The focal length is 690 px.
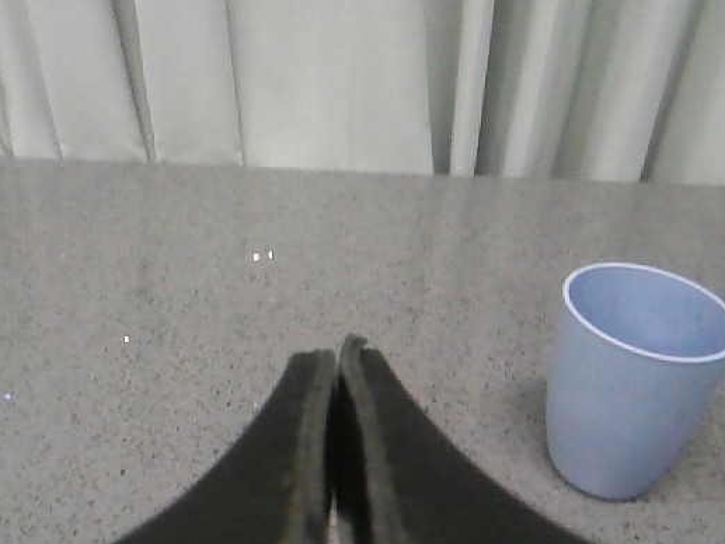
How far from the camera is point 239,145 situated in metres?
0.69

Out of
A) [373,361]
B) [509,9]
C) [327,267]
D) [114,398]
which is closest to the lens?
[373,361]

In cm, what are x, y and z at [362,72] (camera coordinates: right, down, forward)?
(0.0, -19.0, 64.6)

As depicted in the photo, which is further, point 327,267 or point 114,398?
point 327,267

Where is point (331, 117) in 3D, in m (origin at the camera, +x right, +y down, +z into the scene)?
(-0.031, -0.154, 0.675)

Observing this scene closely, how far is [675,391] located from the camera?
30.8cm

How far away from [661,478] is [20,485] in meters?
0.33

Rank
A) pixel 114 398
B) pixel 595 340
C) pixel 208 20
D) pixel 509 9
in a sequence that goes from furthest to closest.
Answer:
pixel 509 9, pixel 208 20, pixel 114 398, pixel 595 340

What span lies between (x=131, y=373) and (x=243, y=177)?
29.5 centimetres

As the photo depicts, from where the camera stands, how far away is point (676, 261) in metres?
0.59

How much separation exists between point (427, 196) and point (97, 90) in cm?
33.1

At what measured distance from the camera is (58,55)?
621 mm

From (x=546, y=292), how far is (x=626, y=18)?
0.31 metres

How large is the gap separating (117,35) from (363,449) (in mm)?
625

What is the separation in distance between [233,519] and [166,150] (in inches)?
25.85

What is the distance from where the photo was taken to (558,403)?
14.05 inches

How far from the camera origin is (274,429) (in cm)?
9.1

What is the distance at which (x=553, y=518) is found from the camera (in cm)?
35.6

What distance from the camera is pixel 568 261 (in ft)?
1.88

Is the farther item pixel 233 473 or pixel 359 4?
pixel 359 4

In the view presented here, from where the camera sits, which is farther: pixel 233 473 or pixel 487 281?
pixel 487 281

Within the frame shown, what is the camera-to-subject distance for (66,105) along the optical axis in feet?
2.14

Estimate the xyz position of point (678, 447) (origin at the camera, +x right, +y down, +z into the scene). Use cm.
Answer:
(15.0, 8.4, 34.3)
